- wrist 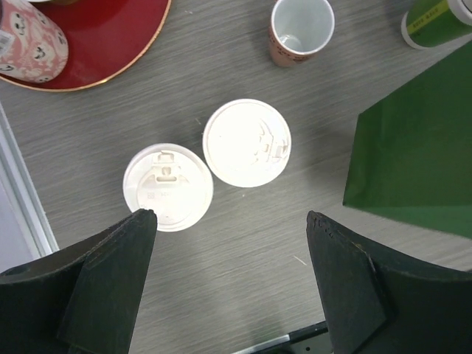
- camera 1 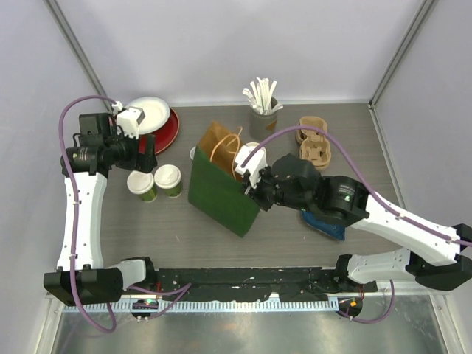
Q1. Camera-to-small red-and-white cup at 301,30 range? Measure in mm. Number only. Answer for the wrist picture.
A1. 364

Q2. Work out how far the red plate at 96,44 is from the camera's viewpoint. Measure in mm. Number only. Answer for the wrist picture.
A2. 380

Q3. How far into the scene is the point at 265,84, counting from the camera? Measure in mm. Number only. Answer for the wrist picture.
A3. 395

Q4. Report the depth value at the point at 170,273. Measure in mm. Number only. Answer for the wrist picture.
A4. 412

